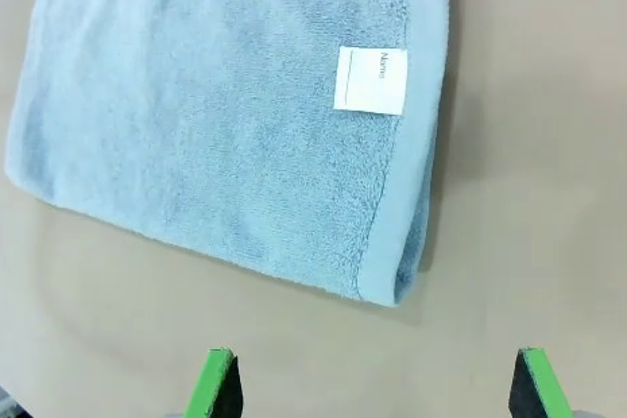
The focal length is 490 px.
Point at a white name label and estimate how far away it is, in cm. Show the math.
Location: (372, 74)
Opposite edges: (369, 110), (374, 48)
Size in pixels = sqrt((374 - 369)**2 + (110 - 48)**2) = 62 px
Physical size ~ 3.1 cm
Distance = focal length * physical size / size in pixels = 490 * 3.1 / 62 = 24.5 cm
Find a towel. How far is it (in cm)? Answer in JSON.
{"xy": [231, 105], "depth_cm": 26.4}
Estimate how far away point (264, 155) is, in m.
0.26
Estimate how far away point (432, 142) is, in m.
0.22
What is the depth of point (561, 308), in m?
0.22
